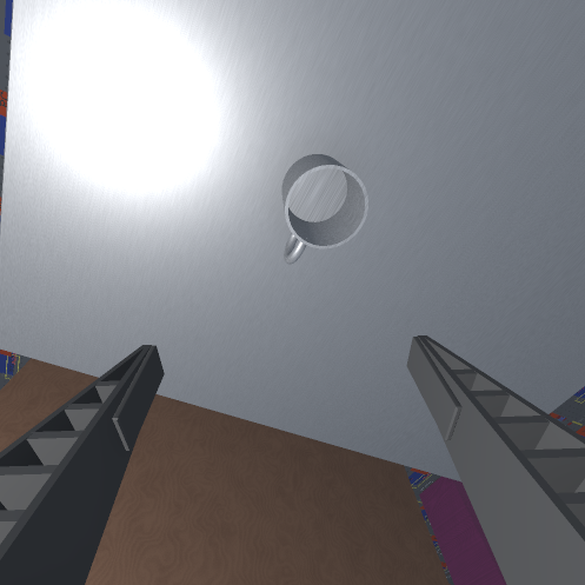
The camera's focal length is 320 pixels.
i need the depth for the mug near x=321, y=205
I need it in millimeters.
367
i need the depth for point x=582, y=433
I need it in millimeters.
1799
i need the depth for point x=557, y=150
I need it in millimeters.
360
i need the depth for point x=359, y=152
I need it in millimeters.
346
